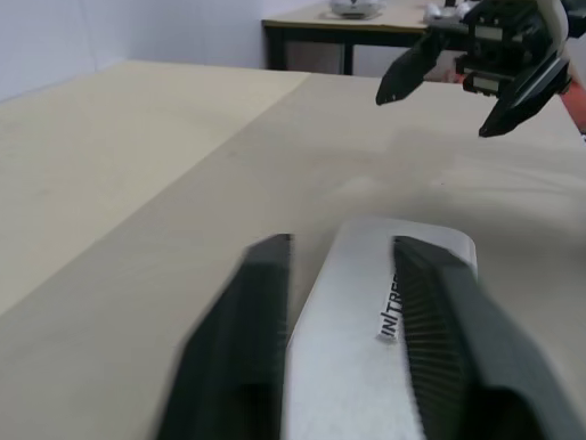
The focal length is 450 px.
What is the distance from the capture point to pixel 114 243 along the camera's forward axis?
1.112ft

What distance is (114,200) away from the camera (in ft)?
1.304

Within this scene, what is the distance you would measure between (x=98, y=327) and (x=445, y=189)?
0.281 m

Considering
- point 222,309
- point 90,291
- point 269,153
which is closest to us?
point 222,309

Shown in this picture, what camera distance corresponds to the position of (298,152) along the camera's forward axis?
46.6 centimetres

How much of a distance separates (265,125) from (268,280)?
48.3 centimetres

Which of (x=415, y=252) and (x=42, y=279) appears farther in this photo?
(x=42, y=279)

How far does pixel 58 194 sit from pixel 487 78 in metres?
0.368

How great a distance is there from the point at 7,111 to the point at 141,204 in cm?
37.6

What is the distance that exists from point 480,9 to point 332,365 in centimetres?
24.9

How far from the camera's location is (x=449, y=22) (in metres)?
0.313

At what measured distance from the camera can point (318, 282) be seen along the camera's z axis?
0.254m

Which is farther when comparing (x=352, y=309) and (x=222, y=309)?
(x=352, y=309)

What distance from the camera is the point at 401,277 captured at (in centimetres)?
9.1

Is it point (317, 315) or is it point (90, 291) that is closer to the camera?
point (317, 315)

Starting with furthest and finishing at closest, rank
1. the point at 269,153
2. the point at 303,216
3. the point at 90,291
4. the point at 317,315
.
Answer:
the point at 269,153 → the point at 303,216 → the point at 90,291 → the point at 317,315

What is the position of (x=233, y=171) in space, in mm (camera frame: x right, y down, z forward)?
(-57, -46, 433)

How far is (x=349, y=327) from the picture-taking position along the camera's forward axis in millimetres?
227

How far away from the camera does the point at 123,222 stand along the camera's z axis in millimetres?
363

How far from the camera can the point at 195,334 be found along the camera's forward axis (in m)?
0.068

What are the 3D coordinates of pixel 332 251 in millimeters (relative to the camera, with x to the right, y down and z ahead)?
(25, 20, 283)

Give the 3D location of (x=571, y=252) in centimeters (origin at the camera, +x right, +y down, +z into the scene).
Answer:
(19.1, 2.2, 29.9)

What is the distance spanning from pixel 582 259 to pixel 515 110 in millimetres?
112
